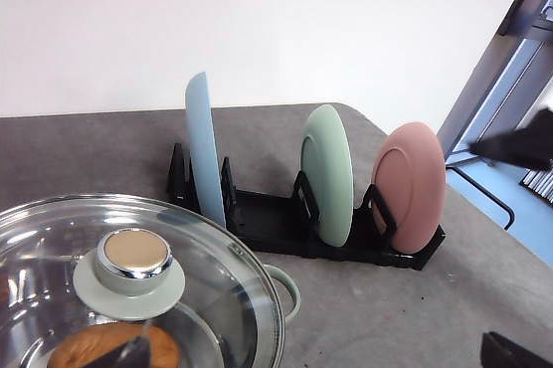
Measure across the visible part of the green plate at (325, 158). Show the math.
Physical span ≈ 19.0 cm
Opposite edges: (318, 107), (336, 245)
Span in pixels = √((336 - 318)² + (245 - 107)²) = 139 px
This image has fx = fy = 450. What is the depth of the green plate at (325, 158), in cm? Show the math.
Depth = focal length · physical span / span in pixels = 450 · 19.0 / 139 = 61.5 cm
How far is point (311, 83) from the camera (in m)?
1.077
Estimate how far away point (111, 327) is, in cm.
35.7
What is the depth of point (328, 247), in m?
0.664
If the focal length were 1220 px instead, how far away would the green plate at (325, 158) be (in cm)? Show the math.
Depth = focal length · physical span / span in pixels = 1220 · 19.0 / 139 = 166.8 cm
